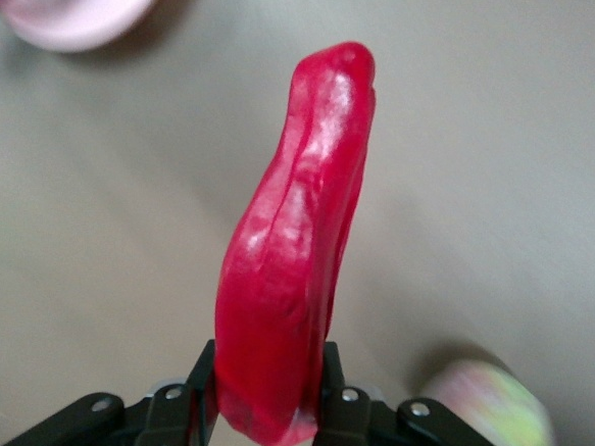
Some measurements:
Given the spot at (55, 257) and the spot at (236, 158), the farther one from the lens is the spot at (55, 257).
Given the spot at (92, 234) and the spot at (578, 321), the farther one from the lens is the spot at (92, 234).
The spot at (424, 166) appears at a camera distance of 287mm.
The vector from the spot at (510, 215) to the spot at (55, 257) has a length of 392mm.
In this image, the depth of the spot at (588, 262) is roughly 275mm.
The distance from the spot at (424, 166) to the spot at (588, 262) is 132mm.
